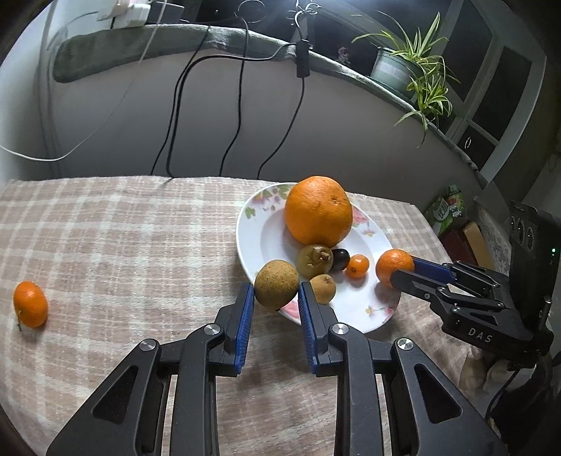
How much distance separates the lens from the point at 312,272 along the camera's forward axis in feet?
0.610

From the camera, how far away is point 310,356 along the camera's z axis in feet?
0.234

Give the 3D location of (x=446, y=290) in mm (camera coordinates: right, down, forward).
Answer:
(129, 44, 123)

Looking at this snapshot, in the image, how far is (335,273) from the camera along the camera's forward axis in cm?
21.2

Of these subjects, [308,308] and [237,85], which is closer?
[308,308]

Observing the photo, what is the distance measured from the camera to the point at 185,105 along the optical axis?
286 mm

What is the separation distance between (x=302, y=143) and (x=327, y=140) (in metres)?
0.055

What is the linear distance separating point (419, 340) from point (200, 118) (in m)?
0.451

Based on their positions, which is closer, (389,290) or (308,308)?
(308,308)

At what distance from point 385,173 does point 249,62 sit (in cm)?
43.7

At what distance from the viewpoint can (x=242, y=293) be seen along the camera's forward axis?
0.106 m

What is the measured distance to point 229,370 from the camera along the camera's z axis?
0.066 metres

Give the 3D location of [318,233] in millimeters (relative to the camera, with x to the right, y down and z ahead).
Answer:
(38, 0, 192)

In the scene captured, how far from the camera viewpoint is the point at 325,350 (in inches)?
2.77

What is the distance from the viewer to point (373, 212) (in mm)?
334

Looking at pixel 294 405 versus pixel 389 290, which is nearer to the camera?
pixel 294 405

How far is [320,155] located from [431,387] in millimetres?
447
